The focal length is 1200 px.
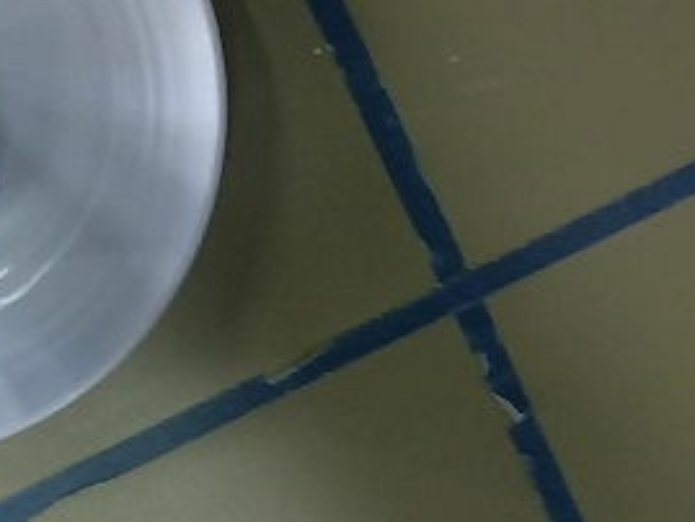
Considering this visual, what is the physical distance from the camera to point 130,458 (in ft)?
1.21

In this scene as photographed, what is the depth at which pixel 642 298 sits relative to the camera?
1.256ft

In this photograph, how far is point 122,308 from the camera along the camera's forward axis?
0.34 metres

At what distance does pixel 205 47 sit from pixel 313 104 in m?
0.04

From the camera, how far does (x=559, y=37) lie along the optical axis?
1.178ft

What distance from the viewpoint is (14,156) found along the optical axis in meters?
0.34

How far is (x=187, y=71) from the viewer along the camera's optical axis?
32.4 centimetres

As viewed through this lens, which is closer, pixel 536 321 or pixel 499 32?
pixel 499 32

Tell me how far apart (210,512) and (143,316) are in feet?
0.26

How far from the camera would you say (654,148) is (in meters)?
0.37

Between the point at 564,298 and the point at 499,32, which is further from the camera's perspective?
the point at 564,298

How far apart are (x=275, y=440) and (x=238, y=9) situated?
13.3 cm

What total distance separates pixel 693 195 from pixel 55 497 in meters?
0.21

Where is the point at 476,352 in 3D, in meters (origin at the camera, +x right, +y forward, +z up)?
(0.039, 0.378, -0.028)

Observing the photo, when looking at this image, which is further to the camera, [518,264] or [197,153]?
[518,264]

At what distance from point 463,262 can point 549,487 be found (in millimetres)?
79

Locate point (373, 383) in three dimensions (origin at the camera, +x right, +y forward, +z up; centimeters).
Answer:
(0.7, 37.5, -3.8)

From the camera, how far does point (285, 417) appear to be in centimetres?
37.4

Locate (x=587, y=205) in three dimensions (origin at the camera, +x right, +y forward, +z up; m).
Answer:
(0.071, 0.373, 0.017)

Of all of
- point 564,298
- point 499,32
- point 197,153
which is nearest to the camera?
point 197,153

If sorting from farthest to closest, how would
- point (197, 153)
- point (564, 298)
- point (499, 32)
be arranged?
point (564, 298), point (499, 32), point (197, 153)

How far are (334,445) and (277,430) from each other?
18 millimetres

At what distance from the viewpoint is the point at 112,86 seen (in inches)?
13.16
